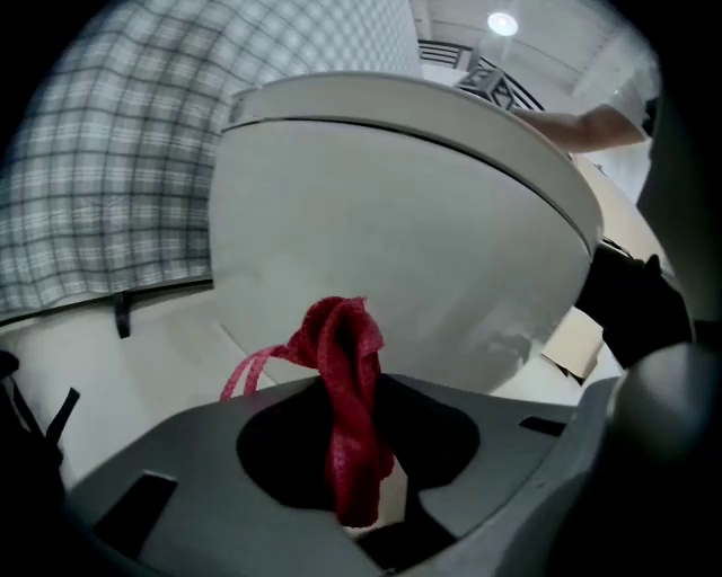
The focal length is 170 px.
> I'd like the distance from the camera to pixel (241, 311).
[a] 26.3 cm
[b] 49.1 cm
a
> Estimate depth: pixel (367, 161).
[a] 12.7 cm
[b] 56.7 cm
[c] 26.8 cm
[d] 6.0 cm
a
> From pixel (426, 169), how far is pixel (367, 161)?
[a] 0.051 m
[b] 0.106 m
a
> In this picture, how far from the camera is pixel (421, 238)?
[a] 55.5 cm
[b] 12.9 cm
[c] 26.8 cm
b
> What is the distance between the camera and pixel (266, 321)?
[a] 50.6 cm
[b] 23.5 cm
b
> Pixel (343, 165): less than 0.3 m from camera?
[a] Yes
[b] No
a
